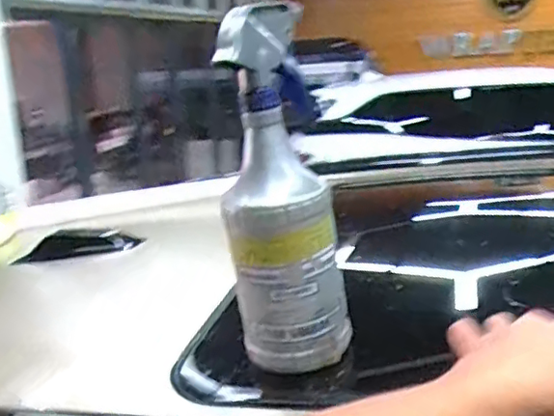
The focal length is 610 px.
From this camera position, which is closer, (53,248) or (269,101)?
(269,101)

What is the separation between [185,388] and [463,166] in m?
1.096

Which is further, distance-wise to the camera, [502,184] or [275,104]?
[502,184]

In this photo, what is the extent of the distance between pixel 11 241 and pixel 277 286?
1.054m

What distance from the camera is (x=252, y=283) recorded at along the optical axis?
1.640 feet

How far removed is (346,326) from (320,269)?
0.071 m

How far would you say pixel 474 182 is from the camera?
4.882 feet

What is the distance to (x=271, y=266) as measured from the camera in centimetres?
48.3

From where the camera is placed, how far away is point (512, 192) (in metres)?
1.514

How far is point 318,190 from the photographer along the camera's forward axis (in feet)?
1.626

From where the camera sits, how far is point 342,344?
1.715 ft

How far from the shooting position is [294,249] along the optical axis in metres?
0.483

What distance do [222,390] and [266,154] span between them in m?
0.202

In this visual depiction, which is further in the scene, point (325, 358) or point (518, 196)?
point (518, 196)

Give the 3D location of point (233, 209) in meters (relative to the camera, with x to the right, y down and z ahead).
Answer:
(-0.035, 0.002, 0.488)

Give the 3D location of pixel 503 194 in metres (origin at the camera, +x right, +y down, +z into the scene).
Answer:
(0.565, -0.034, 1.518)

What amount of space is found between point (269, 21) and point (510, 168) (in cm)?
113.7

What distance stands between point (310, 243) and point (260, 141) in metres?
0.091

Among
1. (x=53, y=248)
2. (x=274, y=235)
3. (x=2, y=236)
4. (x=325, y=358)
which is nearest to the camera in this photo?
(x=274, y=235)

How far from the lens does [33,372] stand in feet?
5.965

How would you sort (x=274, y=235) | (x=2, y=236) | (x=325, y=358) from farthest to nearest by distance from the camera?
(x=2, y=236), (x=325, y=358), (x=274, y=235)

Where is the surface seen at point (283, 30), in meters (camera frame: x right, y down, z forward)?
(0.005, -0.146, 0.503)

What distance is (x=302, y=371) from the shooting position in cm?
52.4
